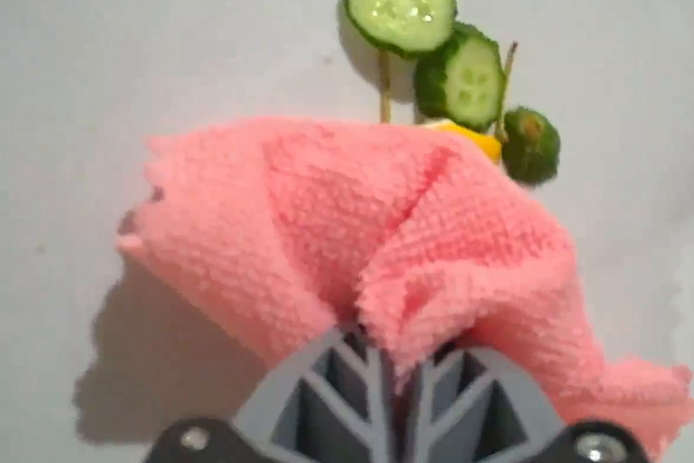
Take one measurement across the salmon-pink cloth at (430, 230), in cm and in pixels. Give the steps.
True size ≈ 4.9 cm
Endpoints: (397, 377), (453, 134)
Apparent size = √((453 - 397)² + (377 - 134)²) = 249 px
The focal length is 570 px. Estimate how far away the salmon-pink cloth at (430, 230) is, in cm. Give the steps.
Distance = focal length × true size / apparent size = 570 × 4.9 / 249 = 11.2 cm
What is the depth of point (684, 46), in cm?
20.9
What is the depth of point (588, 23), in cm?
17.9
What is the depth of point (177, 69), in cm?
11.0
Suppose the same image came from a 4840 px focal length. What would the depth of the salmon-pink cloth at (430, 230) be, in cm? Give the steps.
Distance = focal length × true size / apparent size = 4840 × 4.9 / 249 = 95.2 cm
